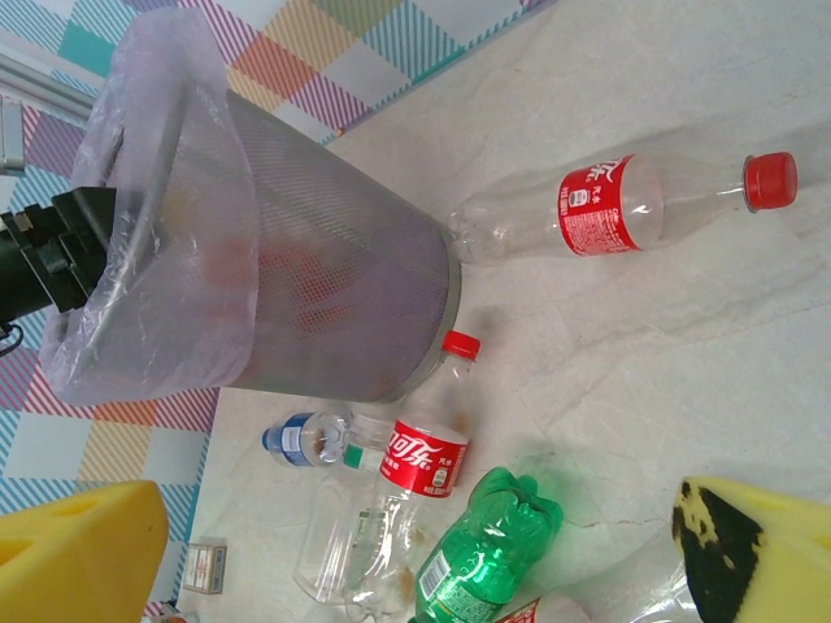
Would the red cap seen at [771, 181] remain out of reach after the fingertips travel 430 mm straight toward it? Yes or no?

No

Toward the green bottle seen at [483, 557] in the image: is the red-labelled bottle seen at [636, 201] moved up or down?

Down

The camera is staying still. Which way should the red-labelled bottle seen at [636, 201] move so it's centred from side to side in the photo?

Left

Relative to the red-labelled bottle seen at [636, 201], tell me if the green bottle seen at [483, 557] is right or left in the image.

Left

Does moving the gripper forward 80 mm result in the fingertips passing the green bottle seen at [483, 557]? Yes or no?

No

